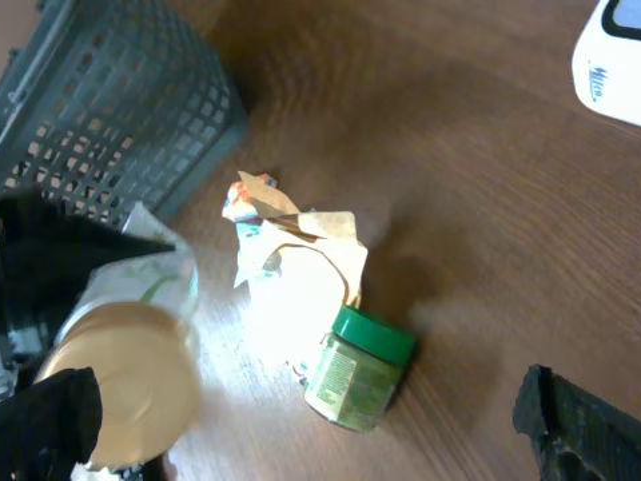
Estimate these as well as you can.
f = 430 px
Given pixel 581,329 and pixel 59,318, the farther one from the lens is pixel 581,329.
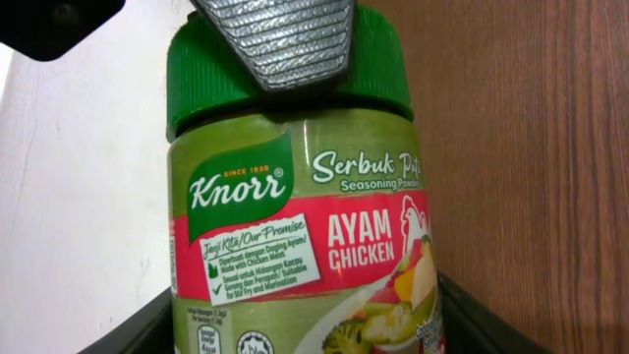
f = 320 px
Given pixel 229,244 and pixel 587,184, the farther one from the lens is pixel 587,184.
